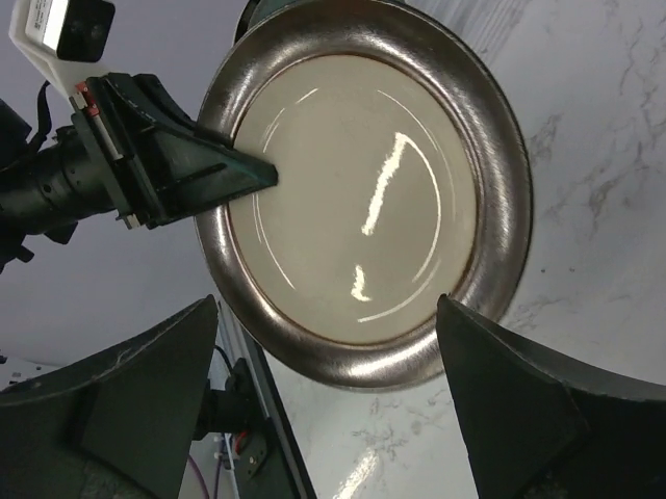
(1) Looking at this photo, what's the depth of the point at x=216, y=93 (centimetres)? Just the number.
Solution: 26.5
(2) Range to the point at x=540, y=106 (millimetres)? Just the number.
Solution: 386
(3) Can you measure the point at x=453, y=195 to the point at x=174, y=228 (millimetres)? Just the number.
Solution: 694
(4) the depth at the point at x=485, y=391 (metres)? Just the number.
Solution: 0.102
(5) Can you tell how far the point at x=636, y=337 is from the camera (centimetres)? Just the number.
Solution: 27.1
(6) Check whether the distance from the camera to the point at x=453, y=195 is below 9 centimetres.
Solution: no
